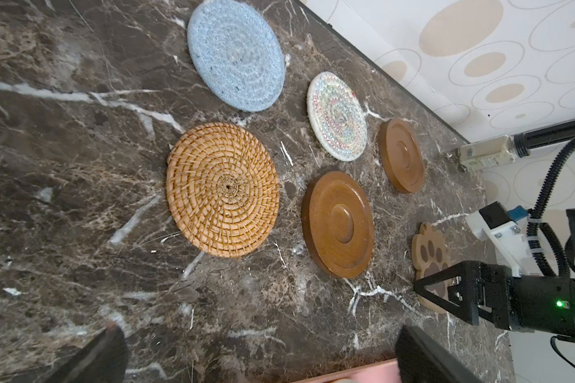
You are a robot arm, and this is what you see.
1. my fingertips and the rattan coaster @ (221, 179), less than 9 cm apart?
no
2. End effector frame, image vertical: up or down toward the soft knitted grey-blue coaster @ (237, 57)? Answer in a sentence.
Go up.
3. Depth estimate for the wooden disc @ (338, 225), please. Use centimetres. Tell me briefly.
Around 30.3 cm.
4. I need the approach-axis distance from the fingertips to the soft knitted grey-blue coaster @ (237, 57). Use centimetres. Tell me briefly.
Something like 22.1 cm.
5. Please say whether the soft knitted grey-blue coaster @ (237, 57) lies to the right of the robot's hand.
no
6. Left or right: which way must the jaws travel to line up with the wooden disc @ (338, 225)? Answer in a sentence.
It's right for the wooden disc @ (338, 225).
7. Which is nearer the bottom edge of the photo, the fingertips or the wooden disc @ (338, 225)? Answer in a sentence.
The fingertips are nearer the bottom of the photo than the wooden disc @ (338, 225).
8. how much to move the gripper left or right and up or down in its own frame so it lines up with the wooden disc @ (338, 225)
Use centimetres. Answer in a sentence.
It's 8.6 cm to the right and 8.3 cm down in the gripper's frame.
